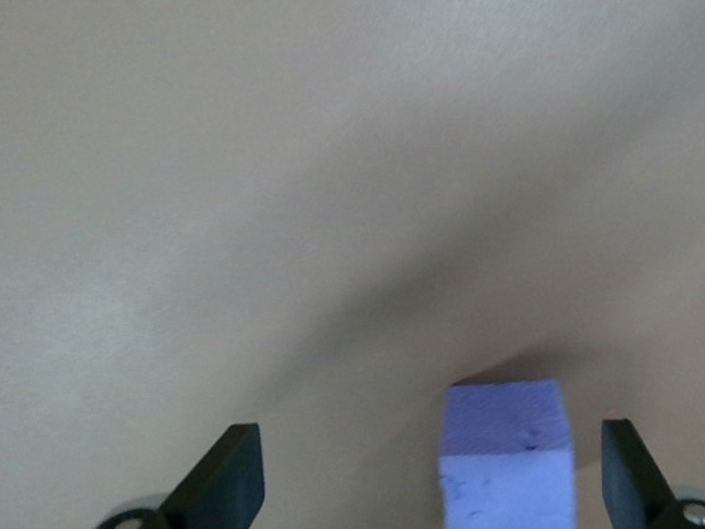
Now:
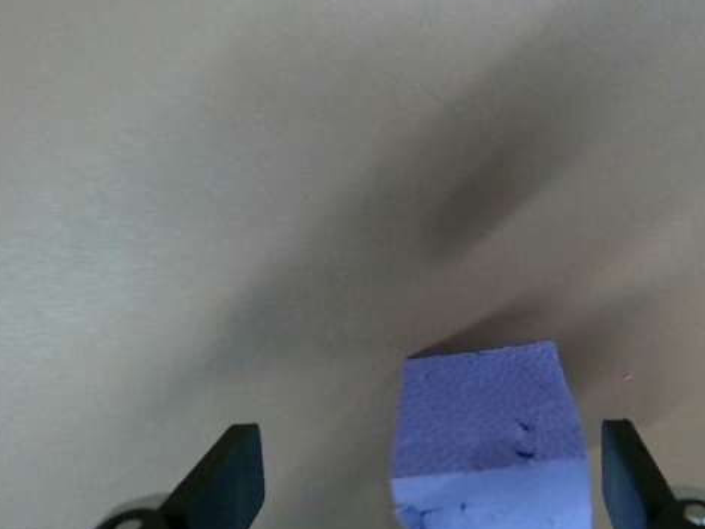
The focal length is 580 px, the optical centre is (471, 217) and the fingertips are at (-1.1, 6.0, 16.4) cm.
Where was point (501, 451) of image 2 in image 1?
[514, 444]
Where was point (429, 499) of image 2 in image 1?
[463, 474]
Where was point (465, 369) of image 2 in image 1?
[491, 394]
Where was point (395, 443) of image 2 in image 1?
[441, 437]
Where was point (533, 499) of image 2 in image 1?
[534, 480]
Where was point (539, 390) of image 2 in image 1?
[544, 410]
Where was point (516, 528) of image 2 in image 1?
[521, 501]
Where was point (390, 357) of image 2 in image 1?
[437, 384]
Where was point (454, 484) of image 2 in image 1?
[481, 464]
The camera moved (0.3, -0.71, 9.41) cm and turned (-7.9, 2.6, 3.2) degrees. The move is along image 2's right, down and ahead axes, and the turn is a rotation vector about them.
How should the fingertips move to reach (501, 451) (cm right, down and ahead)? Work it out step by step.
Match in image 1: (514, 444)
Lens distortion: small
Without the rotation = (514, 444) rotated by (7.9, -2.6, -3.2) degrees = (496, 354)
Disparity in y = 354 - 451 = -97 px
Pixels from centre = 354 - 217 = 137 px
Depth = (focal length × move down - pixels from centre × move ahead) / disparity = (580 × (-0.71) - 137 × 9.41) / (-97) = (-411.8 - 1289.17) / (-97) = -1700.97 / (-97) = 17.5 cm
Right of the camera = (x - centre x) × depth / focal length = (501 - 471) × 17.5 / 580 = 0.9 cm
Down from the camera = (y - centre y) × depth / focal length = (451 - 217) × 17.5 / 580 = 7.1 cm
From the fingertips = (right, down, depth) - fingertips = (0.9, 7.1, 17.5) - (-1.1, 6.0, 16.4) = (2.0, 1.1, 1.1) cm
Is that point where the fingertips would close? maybe
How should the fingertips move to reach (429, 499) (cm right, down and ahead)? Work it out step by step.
Match in image 1: (463, 474)
Lens distortion: small
Without the rotation = (463, 474) rotated by (7.9, -2.6, -3.2) degrees = (449, 384)
Disparity in y = 384 - 499 = -115 px
Pixels from centre = 384 - 217 = 167 px
Depth = (focal length × move down - pixels from centre × move ahead) / disparity = (580 × (-0.71) - 167 × 9.41) / (-115) = (-411.8 - 1571.47) / (-115) = -1983.27 / (-115) = 17.2 cm
Right of the camera = (x - centre x) × depth / focal length = (429 - 471) × 17.2 / 580 = -1.2 cm
Down from the camera = (y - centre y) × depth / focal length = (499 - 217) × 17.2 / 580 = 8.4 cm
From the fingertips = (right, down, depth) - fingertips = (-1.2, 8.4, 17.2) - (-1.1, 6.0, 16.4) = (-0.1, 2.4, 0.8) cm
Is that point where the fingertips would close? no
